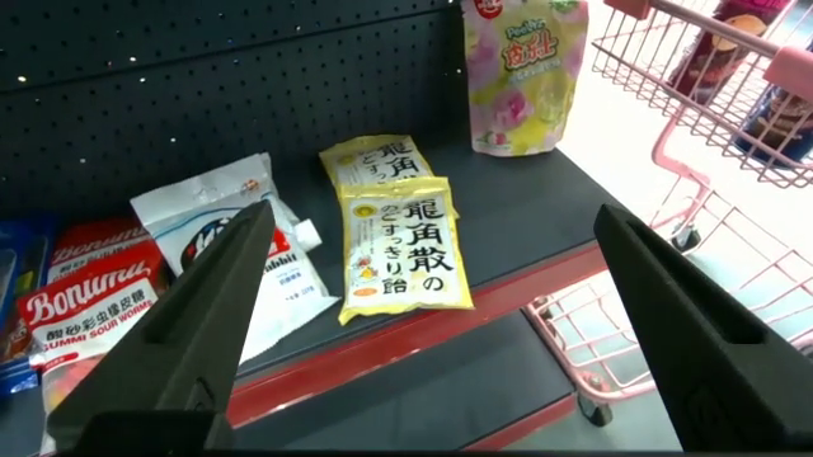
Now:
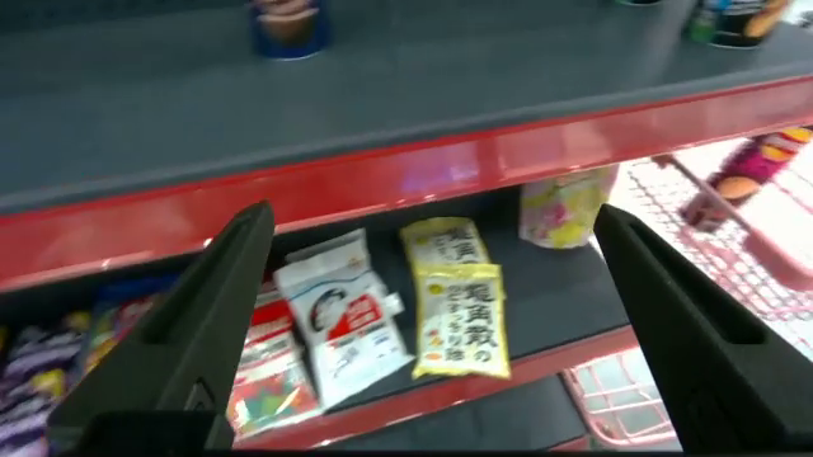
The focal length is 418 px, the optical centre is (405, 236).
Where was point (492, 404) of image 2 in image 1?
[461, 370]
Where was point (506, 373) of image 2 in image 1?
[467, 302]
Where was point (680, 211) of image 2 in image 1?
[666, 81]
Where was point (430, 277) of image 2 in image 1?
[357, 199]
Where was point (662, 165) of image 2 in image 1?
[644, 12]
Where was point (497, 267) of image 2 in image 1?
[444, 179]
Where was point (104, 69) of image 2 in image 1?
out of view
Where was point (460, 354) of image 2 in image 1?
[402, 285]
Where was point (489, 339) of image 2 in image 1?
[441, 262]
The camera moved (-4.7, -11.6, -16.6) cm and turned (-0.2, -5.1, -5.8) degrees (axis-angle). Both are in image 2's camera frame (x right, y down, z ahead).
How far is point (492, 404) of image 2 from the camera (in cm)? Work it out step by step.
In image 1: (461, 370)
Lens distortion: small
Without the rotation = (461, 370) rotated by (0.2, 5.1, 5.8) degrees = (485, 377)
Shift in y = 377 - 404 = -27 px
Pixels from centre = 377 - 236 = 141 px
Depth = (focal length * move down - pixels from centre * move ahead) / shift = (418 * (-11.6) - 141 * (-16.6)) / (-27) = (-4848.8 - (-2340.6)) / (-27) = -2508.2 / (-27) = 92.9 cm
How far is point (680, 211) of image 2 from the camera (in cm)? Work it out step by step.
In image 1: (666, 81)
Lens distortion: small
Without the rotation = (666, 81) rotated by (0.2, 5.1, 5.8) degrees = (737, 100)
Shift in y = 100 - 211 = -111 px
Pixels from centre = 100 - 236 = -136 px
Depth = (focal length * move down - pixels from centre * move ahead) / shift = (418 * (-11.6) - (-136) * (-16.6)) / (-111) = (-4848.8 - 2257.6) / (-111) = -7106.4 / (-111) = 64.0 cm
